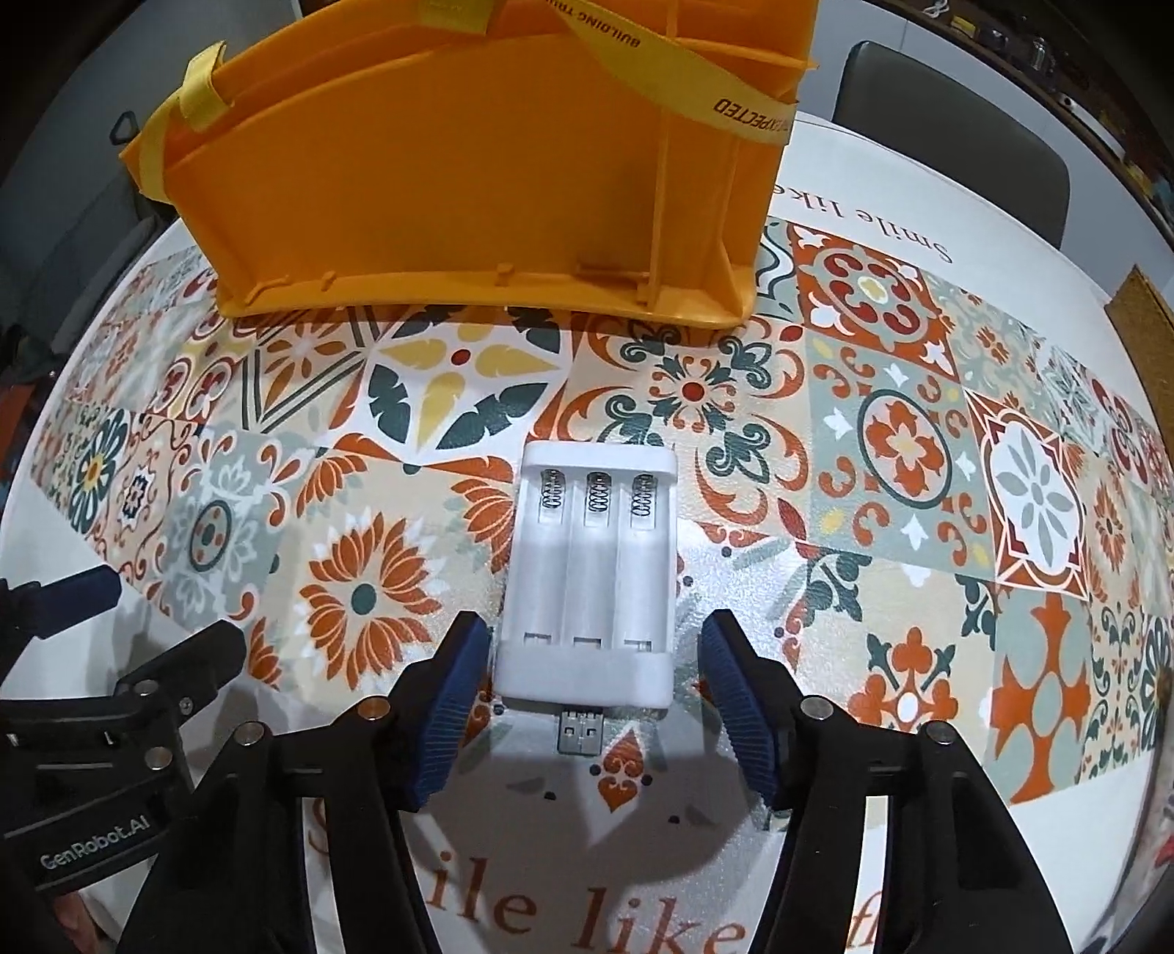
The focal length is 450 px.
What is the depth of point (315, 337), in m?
0.18
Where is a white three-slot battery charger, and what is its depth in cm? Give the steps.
Position in the image: (591, 573)
Edges: (505, 596), (675, 602)
Apparent size = √((675 - 505)² + (602 - 596)²) = 170 px
Real size ≈ 4.8 cm
Depth = focal length × real size / apparent size = 450 × 4.8 / 170 = 12.7 cm
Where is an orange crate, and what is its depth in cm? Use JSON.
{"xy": [470, 162], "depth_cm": 11.5}
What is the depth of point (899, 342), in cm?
17.5
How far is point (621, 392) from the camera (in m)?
0.16
